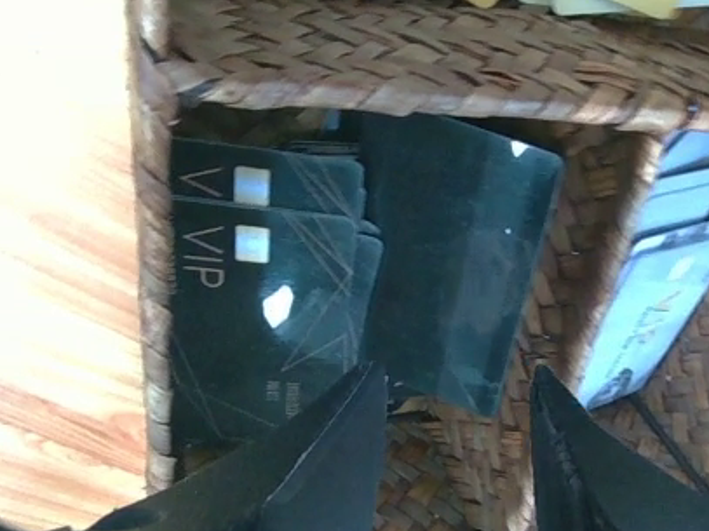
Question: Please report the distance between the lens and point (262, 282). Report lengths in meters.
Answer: 0.216m

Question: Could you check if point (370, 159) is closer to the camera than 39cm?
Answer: yes

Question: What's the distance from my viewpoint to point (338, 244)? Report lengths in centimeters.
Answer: 21.0cm

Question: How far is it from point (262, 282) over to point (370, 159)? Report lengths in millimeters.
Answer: 46mm

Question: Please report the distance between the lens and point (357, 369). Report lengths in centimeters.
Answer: 13.7cm

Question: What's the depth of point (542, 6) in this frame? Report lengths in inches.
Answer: 7.8in

